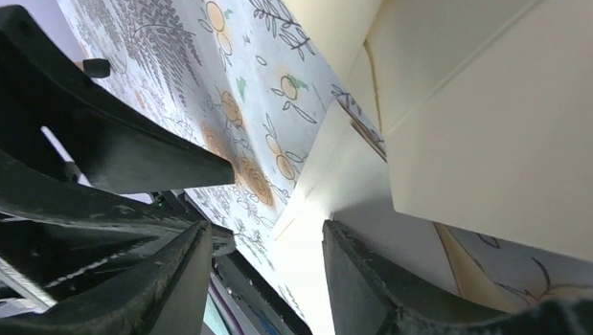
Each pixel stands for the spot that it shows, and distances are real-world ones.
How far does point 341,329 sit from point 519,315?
8.2cm

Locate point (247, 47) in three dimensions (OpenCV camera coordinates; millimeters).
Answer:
(-16, -40, 138)

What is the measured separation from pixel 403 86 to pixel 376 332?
0.049m

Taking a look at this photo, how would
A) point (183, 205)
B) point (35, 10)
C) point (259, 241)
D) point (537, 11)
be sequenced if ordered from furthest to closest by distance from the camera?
point (35, 10) → point (183, 205) → point (259, 241) → point (537, 11)

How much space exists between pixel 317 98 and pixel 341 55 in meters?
0.021

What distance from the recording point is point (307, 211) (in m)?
0.166

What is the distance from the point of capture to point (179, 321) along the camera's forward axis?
0.311 feet

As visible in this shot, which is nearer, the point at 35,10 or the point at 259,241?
the point at 259,241

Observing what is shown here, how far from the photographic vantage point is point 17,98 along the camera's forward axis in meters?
0.166

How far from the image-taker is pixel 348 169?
12.3cm

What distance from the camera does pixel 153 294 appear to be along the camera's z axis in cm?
8.0

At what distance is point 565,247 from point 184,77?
0.188 m

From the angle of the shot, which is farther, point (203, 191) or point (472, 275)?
point (203, 191)

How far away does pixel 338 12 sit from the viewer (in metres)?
0.091

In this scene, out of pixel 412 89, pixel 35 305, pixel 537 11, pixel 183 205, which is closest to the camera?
pixel 537 11

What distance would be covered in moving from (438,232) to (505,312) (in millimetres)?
23

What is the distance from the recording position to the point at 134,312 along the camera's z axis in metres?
0.068

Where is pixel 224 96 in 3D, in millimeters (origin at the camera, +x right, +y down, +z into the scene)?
(-32, -31, 180)

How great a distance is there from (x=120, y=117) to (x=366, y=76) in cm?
12.5

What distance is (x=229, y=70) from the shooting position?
0.159 metres

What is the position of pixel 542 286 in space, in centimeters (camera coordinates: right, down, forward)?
(4.8, 2.4, 8.4)

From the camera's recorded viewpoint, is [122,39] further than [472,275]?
Yes

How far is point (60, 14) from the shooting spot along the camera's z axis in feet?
2.014
